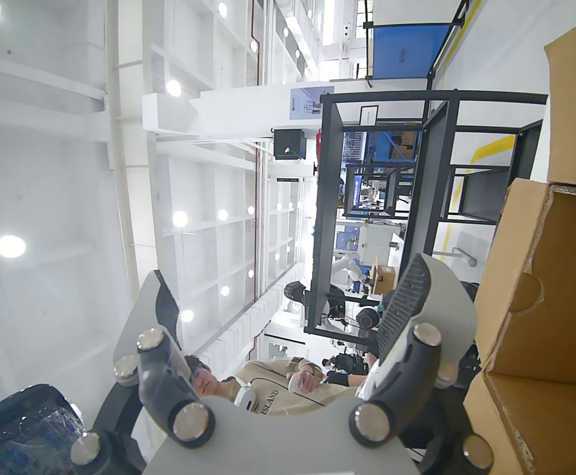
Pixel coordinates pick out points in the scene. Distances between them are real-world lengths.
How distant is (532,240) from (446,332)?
243mm

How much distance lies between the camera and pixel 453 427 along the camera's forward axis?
6.4 cm

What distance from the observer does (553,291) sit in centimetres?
22.3

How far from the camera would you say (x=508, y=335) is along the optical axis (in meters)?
0.253

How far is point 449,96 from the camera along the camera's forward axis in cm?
58.9

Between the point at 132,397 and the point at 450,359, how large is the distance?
0.097 m

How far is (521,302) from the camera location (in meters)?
0.240

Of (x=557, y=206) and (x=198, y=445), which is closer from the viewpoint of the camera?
(x=198, y=445)

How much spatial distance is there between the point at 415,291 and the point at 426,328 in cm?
1.7

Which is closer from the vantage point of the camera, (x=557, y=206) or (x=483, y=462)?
(x=483, y=462)

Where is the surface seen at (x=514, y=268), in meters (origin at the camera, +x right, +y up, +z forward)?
(0.238, -0.033, 0.238)

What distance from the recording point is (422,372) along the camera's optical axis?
6.3 centimetres

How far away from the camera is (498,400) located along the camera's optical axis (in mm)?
242

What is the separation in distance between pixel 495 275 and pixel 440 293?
0.256 m

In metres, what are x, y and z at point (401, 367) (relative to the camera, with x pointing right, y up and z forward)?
(0.031, -0.036, 0.065)

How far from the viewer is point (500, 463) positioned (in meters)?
0.204

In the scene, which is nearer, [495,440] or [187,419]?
[187,419]

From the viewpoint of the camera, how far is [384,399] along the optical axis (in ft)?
0.198

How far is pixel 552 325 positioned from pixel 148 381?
365mm

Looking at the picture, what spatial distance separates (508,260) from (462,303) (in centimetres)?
24.5

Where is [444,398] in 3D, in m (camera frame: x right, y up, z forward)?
(0.048, -0.049, 0.070)
